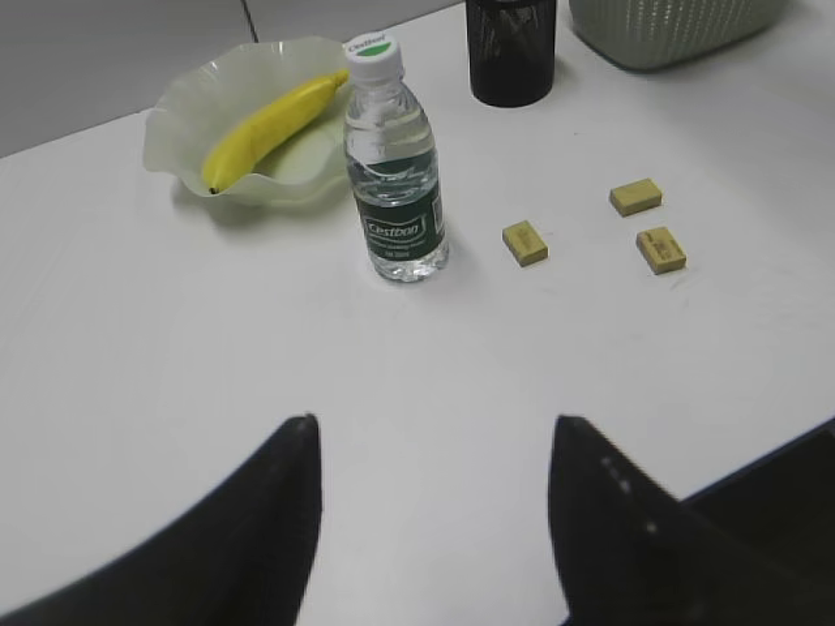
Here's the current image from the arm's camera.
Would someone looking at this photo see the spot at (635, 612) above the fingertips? no
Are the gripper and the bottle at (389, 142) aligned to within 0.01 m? no
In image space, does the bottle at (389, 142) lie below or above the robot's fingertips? above
